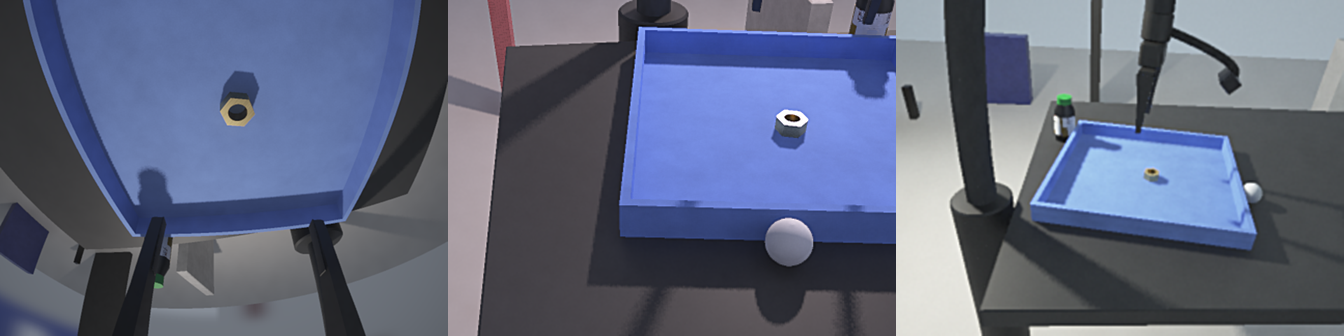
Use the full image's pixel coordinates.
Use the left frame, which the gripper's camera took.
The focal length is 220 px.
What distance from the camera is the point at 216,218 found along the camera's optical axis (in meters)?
0.296

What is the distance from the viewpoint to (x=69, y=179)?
0.252 metres

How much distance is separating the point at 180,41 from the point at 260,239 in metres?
1.962

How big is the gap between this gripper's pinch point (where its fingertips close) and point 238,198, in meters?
0.146

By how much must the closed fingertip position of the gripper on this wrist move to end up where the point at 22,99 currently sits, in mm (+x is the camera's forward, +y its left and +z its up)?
(35, 231, 109)

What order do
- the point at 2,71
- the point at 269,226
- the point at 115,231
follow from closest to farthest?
the point at 2,71
the point at 269,226
the point at 115,231

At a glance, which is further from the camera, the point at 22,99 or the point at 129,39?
the point at 22,99

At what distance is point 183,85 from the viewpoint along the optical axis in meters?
0.176

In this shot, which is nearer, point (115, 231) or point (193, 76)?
point (193, 76)

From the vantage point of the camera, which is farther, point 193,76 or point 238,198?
point 238,198

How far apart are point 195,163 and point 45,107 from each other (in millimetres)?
181

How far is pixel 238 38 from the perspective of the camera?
150mm

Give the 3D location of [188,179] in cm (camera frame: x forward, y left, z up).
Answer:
(25.1, 4.0, -1.3)

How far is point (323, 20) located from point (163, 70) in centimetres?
13.6

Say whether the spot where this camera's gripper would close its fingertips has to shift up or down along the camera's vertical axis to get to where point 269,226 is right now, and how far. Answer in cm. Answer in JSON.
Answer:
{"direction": "down", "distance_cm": 4.2}

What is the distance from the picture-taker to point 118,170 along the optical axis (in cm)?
23.8

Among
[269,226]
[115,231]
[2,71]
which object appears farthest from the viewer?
[115,231]

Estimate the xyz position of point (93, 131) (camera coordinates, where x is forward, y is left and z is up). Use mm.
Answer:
(199, 134, 38)

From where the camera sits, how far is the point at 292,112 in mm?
196

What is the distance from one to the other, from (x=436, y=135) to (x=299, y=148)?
183.6cm

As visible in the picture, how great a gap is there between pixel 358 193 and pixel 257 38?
0.212 m

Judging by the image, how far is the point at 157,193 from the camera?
26.7 cm

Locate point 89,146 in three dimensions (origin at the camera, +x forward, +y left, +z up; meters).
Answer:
(0.191, 0.133, 0.022)

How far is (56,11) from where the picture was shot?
0.115 metres

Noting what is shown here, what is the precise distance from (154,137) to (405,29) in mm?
252

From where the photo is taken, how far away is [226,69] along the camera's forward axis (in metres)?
0.168
